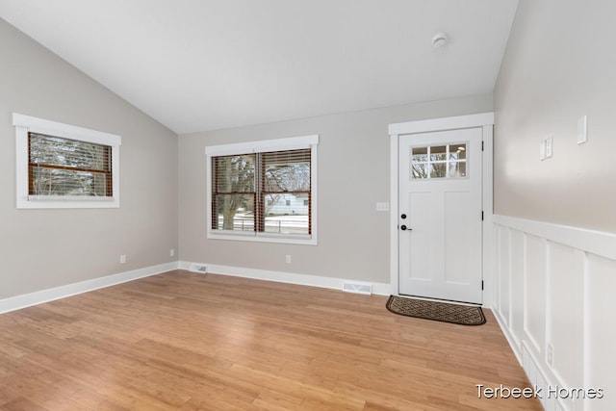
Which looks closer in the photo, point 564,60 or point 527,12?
point 564,60

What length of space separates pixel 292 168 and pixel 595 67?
3.47 metres

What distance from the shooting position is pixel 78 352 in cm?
226

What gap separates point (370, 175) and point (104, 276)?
4.08m

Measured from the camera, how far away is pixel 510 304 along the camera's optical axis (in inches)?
94.1

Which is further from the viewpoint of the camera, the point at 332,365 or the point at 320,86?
the point at 320,86

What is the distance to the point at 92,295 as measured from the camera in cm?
370

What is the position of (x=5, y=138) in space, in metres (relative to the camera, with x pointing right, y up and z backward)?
(-3.39, 0.75, -3.13)

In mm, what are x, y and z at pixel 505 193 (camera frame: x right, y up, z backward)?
(1883, 110, -2662)

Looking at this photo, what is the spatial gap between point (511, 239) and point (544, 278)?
33.9 inches

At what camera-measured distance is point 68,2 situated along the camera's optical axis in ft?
9.25

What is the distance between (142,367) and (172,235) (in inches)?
132

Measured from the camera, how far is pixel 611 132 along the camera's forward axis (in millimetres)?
1043

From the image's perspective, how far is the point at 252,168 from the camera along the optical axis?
464cm

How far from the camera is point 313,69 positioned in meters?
3.21

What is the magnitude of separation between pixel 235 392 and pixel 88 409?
32.9 inches

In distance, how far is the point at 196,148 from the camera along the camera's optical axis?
16.5 feet

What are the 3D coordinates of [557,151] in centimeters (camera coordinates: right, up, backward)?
(133, 29, -149)

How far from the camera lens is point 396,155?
360 cm

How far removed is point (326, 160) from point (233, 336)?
2.55 m

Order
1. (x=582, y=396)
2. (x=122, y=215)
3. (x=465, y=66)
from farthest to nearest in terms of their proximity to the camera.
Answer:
(x=122, y=215) > (x=465, y=66) > (x=582, y=396)

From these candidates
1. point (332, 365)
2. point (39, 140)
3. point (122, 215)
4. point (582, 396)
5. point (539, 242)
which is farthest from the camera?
point (122, 215)
